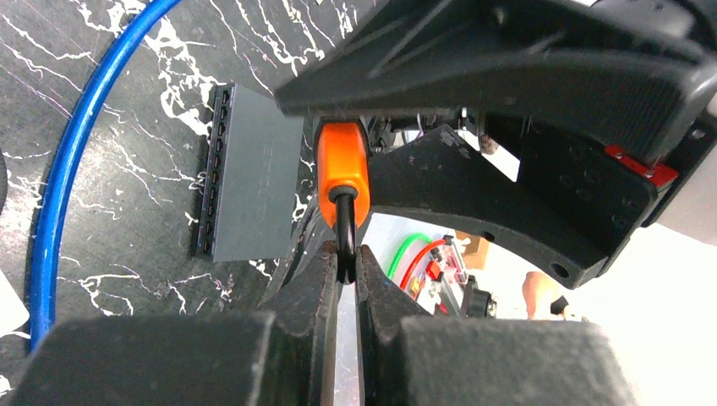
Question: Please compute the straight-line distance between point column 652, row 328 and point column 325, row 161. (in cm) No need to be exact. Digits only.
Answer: 274

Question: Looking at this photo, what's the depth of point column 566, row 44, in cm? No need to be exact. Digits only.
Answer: 10

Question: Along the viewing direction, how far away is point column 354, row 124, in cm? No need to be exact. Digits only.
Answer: 14

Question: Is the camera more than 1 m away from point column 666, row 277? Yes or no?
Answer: yes

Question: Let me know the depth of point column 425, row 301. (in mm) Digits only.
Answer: 890

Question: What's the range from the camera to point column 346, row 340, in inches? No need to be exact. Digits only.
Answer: 23

